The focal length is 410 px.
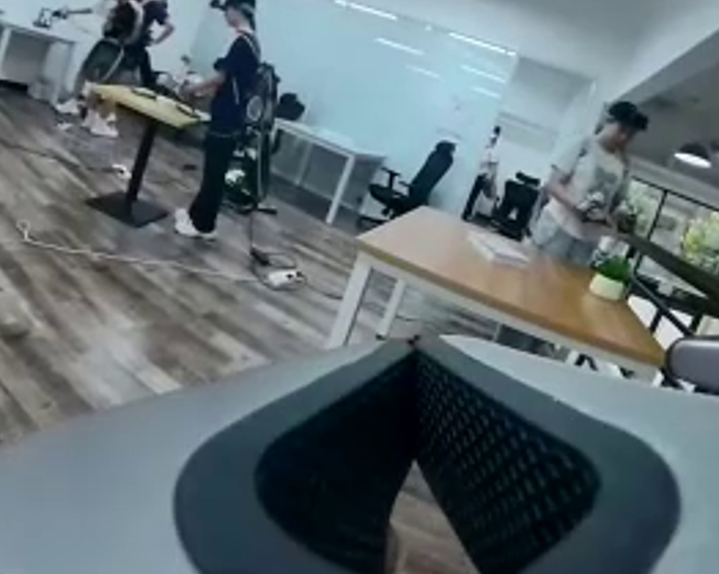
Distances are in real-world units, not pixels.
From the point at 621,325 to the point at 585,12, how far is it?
12.846 ft

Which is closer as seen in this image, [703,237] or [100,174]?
[100,174]

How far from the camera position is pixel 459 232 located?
6.098ft

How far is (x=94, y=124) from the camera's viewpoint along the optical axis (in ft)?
11.914

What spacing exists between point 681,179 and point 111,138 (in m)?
8.178

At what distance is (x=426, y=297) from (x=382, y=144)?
2.177 meters

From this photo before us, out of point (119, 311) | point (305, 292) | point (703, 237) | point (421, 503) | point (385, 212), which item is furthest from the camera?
point (703, 237)

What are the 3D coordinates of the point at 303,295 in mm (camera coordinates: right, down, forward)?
(-331, 53, 2555)

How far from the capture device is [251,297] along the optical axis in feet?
7.581

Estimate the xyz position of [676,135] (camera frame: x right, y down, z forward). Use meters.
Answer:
(4.799, -1.940, 4.935)

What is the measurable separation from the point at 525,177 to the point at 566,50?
6.169ft

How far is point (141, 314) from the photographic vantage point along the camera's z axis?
182.0cm

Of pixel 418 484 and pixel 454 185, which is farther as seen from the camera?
pixel 454 185

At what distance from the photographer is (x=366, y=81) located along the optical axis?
14.452ft

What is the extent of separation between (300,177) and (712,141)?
6.043 meters

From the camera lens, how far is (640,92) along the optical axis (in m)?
2.786

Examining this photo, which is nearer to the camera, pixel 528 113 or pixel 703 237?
pixel 528 113

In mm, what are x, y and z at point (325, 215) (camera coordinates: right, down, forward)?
(-357, -708, 4252)

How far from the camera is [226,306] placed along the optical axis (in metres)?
2.150

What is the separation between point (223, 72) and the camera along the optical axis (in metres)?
2.360

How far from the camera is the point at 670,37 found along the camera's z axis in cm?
205.0

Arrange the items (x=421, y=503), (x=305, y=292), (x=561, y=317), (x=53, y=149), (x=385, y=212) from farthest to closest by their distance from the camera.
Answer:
(x=385, y=212), (x=53, y=149), (x=305, y=292), (x=421, y=503), (x=561, y=317)

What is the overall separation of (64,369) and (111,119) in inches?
136.10
